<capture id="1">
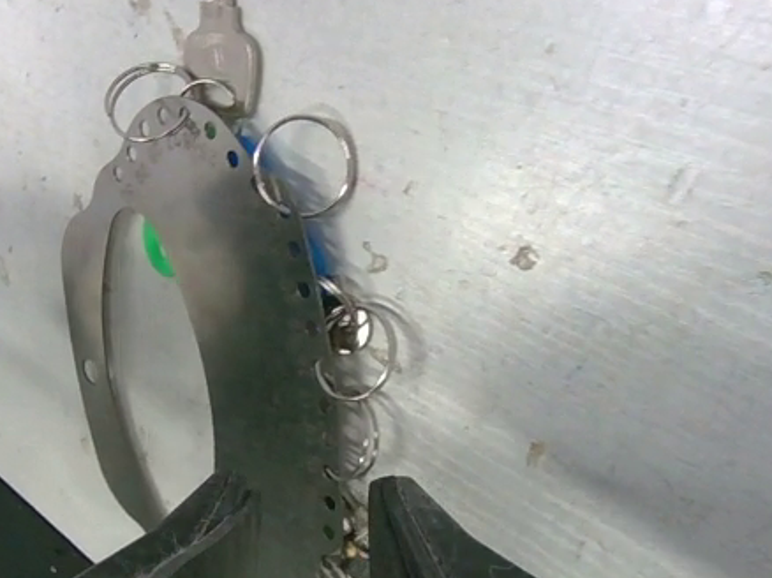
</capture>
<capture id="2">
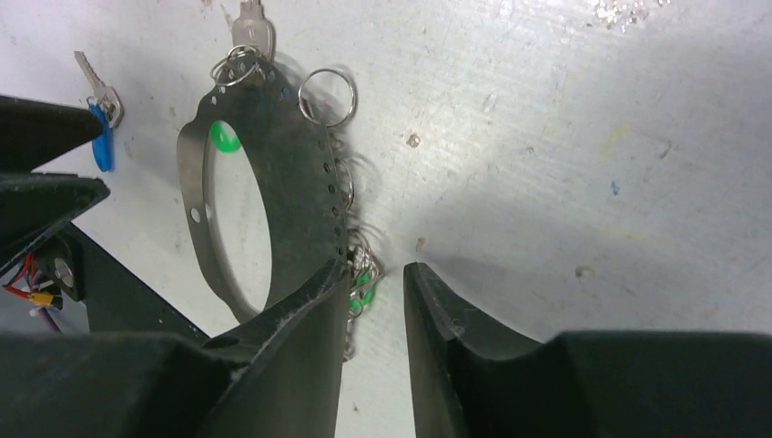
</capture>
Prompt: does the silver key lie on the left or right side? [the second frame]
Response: left

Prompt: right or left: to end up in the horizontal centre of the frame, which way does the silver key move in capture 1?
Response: right

